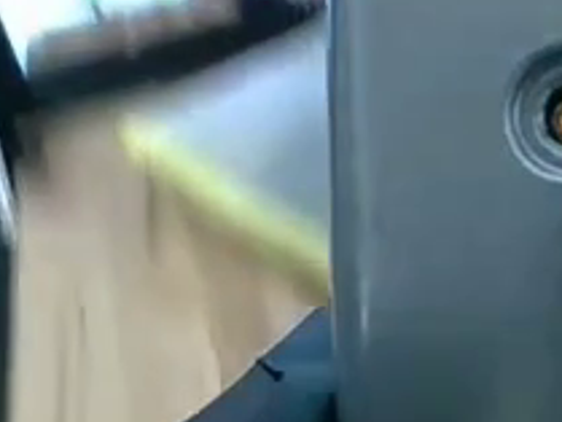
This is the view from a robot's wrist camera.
Input: Give me the difference in range between point column 310, row 57 and the grey metal bar at column 536, row 65, the first being farther. A rough figure will do.
Output: 51 centimetres
Input: Please tell me whether point column 87, row 323 or point column 73, row 189 is farther from the camera.
Output: Point column 73, row 189
Input: Is point column 60, row 84 more remote from the camera than point column 243, row 127?
Output: Yes
Input: What's the 3D distance point column 73, row 189 to the grey metal bar at column 536, row 65? A rough figure will do.
Output: 53 centimetres
Input: Estimate depth: point column 173, row 63. A rough figure will do.
Output: 65 centimetres
Input: What depth does the camera see point column 275, row 227 at? A rough figure will do.
Output: 45 centimetres
